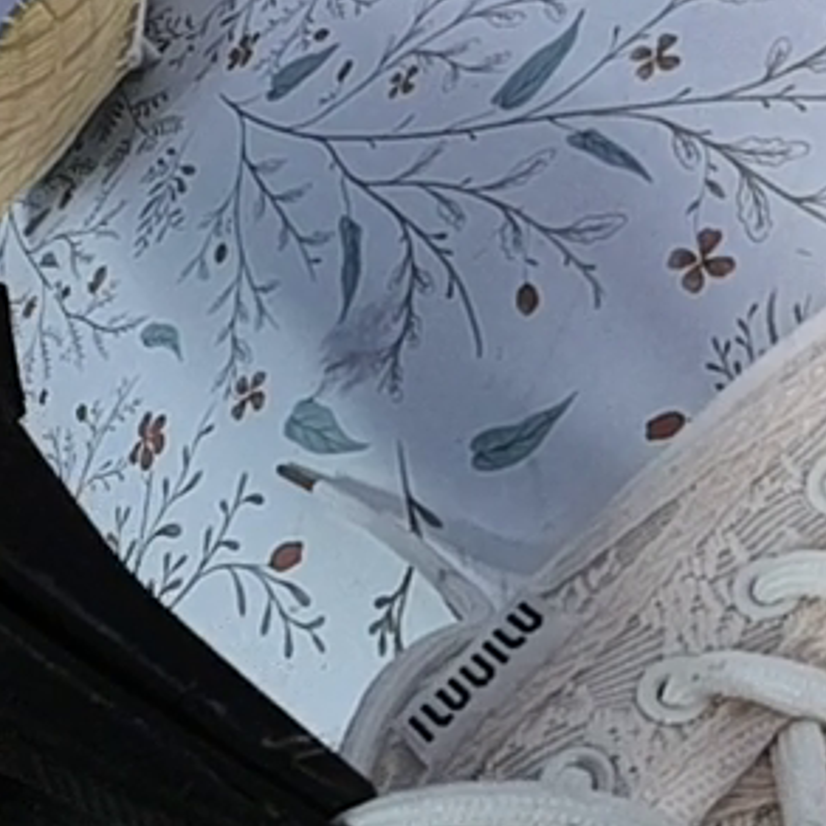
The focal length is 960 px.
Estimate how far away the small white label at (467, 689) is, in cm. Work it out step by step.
Actual size ≈ 2.3 cm
Edges: (412, 746), (546, 609)
Size in pixels = √((546 − 412)² + (746 − 609)²) = 192 px
Depth = focal length × actual size / size in pixels = 960 × 2.3 / 192 = 11.5 cm
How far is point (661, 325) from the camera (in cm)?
18.8
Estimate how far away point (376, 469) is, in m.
0.222
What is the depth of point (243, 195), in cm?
29.9
